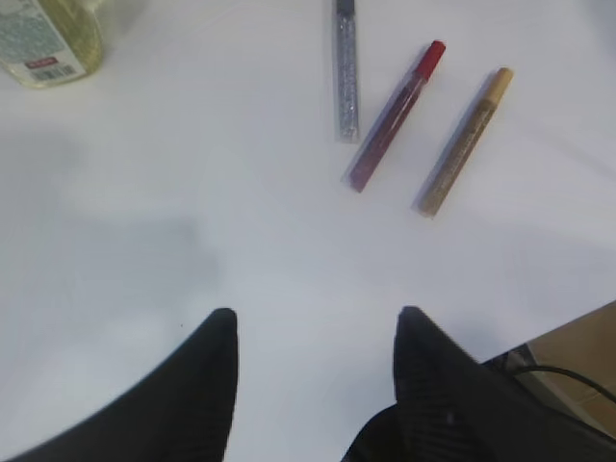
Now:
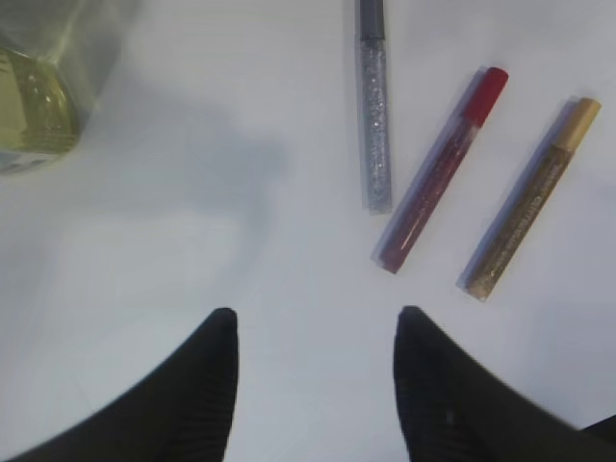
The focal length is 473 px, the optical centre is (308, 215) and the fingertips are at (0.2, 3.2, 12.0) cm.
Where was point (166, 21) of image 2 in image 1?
out of view
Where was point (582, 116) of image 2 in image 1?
[501, 79]
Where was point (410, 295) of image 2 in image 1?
[372, 212]
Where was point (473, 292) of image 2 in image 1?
[423, 212]
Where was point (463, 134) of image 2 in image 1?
[414, 85]
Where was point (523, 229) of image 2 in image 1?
[462, 158]
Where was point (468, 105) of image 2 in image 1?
[418, 66]
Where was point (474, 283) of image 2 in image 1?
[425, 201]
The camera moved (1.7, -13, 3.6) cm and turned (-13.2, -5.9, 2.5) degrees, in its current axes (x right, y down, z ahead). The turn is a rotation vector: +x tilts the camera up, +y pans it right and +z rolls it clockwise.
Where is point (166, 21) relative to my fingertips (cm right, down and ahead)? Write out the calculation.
Match in image 1: out of view, so can't triangulate
Depth ≈ 27.5 cm
Right of the camera = (x − centre x) × depth ÷ focal length = (166 − 308) × 27.5 ÷ 473 = -8.3 cm
Down from the camera = (y − centre y) × depth ÷ focal length = (21 − 215) × 27.5 ÷ 473 = -11.3 cm
From the fingertips = (right, down, depth) − fingertips = (-8.3, -11.3, 27.5) − (0.2, 3.2, 12.0) = (-8.5, -14.5, 15.5) cm
Would closing now pinch that exact spot? no
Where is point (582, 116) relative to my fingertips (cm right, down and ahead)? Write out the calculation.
Match in image 1: (501, 79)
Lens distortion: small
Corrected for the turn = (501, 79) rotated by (13.2, 5.9, -2.5) degrees = (576, -72)
Shift in y = -72 − 116 = -188 px
Pixels from centre = -72 − 215 = -287 px
Depth = (focal length × move down − pixels from centre × move ahead) ÷ shift = (473 × (-13) − (-287) × 3.6) ÷ (-188) = (-6149 − (-1033.2)) ÷ (-188) = -5115.8 ÷ (-188) = 27.2 cm
Right of the camera ≈ 15.6 cm
Down from the camera ≈ -5.6 cm
From the fingertips = (right, down, depth) − fingertips = (15.6, -5.6, 27.2) − (0.2, 3.2, 12.0) = (15.4, -8.8, 15.2) cm
Would closing now pinch that exact spot? no
